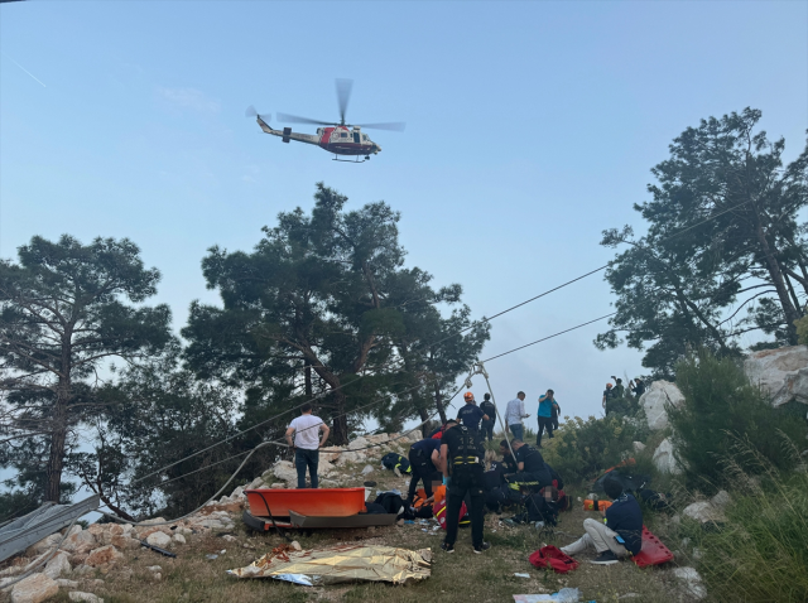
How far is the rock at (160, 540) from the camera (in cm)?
702.9
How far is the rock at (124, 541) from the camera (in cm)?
691.4
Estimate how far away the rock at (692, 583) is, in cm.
488.3
